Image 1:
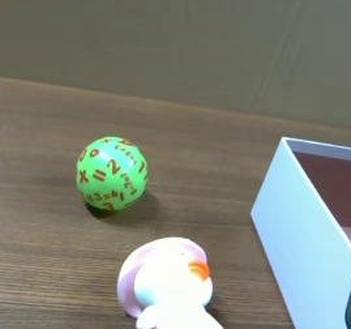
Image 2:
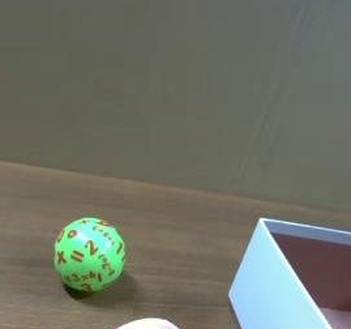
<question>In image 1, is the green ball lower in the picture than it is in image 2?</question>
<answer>no</answer>
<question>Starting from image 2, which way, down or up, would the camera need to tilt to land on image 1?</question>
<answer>down</answer>
